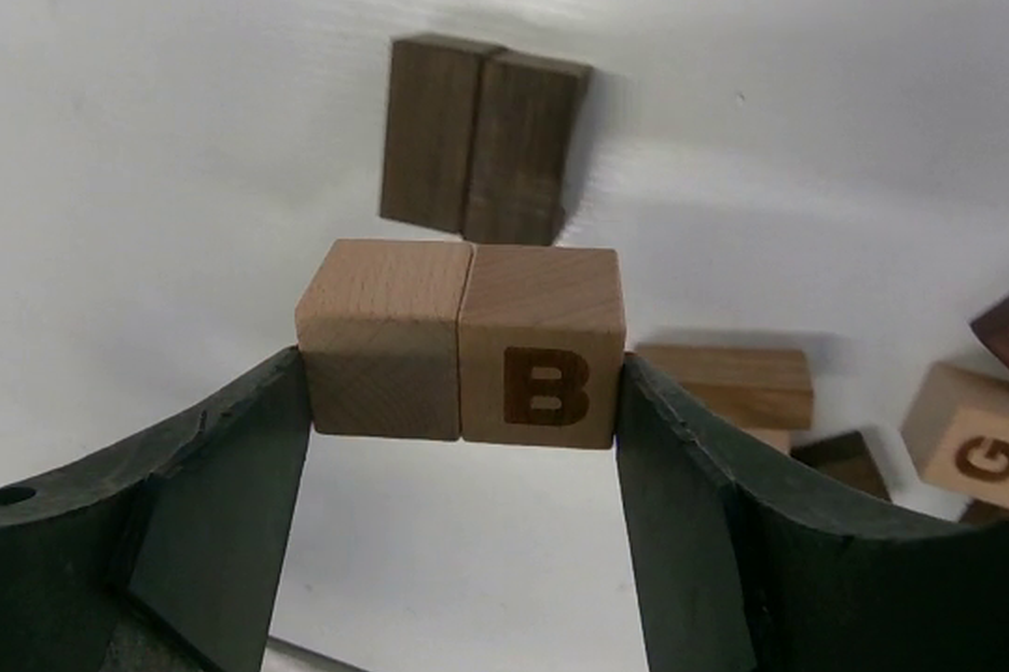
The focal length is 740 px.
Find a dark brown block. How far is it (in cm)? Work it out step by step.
Pixel: (433, 68)
Endpoints: (408, 221), (448, 39)
Size in pixels = sqrt((448 - 408)**2 + (221 - 39)**2) = 186 px
Actual size ~ 6.0 cm
Depth = focal length * actual size / size in pixels = 740 * 6.0 / 186 = 23.9 cm
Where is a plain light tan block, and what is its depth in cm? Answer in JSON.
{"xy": [375, 314], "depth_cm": 13.7}
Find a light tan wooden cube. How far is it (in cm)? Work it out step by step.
Pixel: (981, 439)
Endpoints: (963, 492), (1001, 379)
Size in pixels = sqrt((1001 - 963)**2 + (492 - 379)**2) = 119 px
Actual size ~ 3.9 cm
Depth = focal length * actual size / size in pixels = 740 * 3.9 / 119 = 24.3 cm
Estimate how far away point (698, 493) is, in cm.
8.7
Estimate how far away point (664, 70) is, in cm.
23.4
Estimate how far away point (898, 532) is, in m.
0.061
